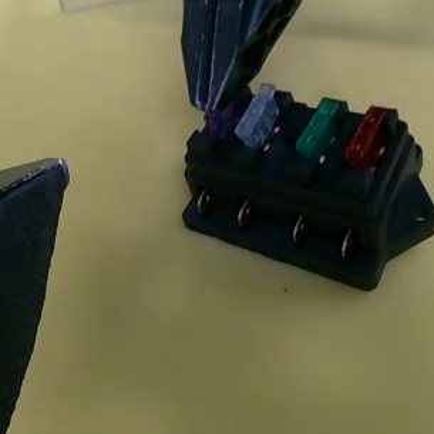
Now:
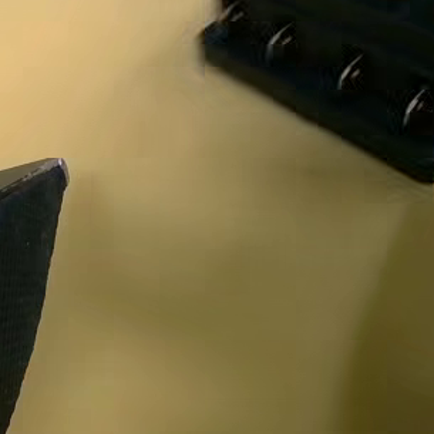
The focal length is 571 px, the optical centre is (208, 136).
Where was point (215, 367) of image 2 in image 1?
out of view
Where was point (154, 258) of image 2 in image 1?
[196, 400]
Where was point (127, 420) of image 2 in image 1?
out of view
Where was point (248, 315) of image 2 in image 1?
out of view
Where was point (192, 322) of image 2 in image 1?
out of view
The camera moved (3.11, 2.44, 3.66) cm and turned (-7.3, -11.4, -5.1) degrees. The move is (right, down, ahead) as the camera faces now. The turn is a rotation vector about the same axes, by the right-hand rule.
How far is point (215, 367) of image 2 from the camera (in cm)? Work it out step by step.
Match in image 1: out of view, so can't triangulate
Estimated depth ~ 9.4 cm
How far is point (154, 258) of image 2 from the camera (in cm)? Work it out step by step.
Match in image 1: (196, 400)
Lens distortion: small
Without the rotation = (196, 400) rotated by (7.3, 11.4, 5.1) degrees = (289, 322)
Disparity in x = 289 - 154 = 135 px
Pixels from centre = 289 - 208 = 81 px
Depth = (focal length * move right - pixels from centre * move ahead) / disparity = (571 * 3.11 - 81 * 3.66) / 135 = (1775.81 - 296.46) / 135 = 1479.35 / 135 = 11.0 cm
